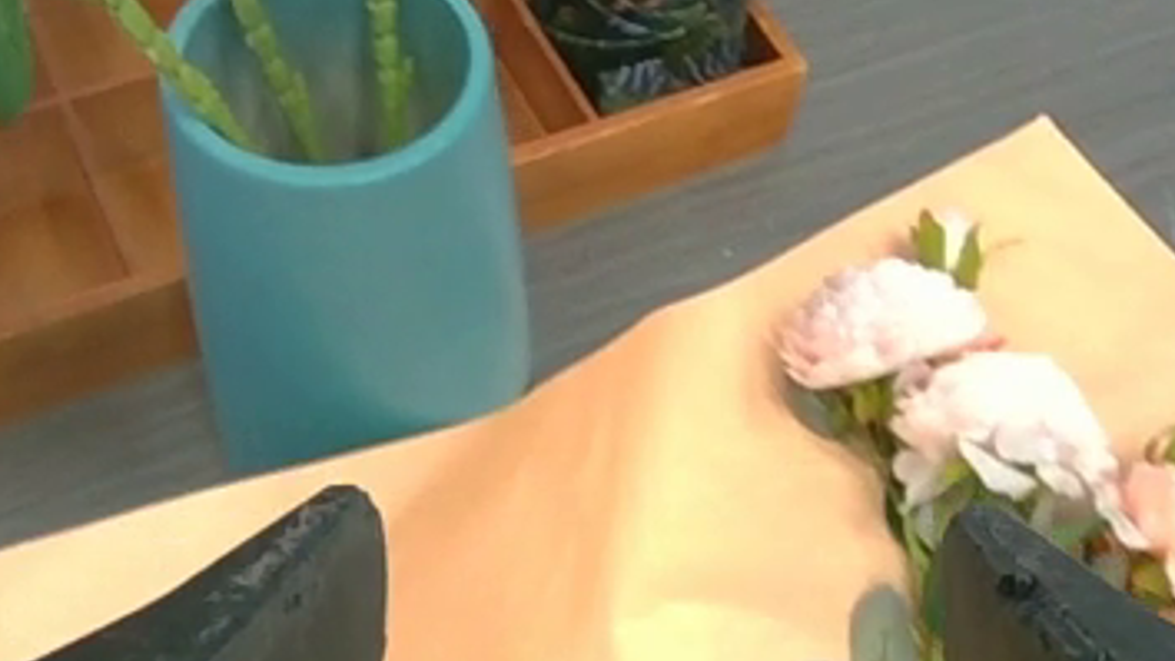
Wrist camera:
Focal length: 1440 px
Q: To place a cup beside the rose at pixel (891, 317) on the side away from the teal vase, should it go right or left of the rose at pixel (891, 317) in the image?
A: Right
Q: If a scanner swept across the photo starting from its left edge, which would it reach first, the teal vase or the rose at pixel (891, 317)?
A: The teal vase
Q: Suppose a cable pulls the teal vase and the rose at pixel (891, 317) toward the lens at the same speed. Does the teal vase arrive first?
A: Yes
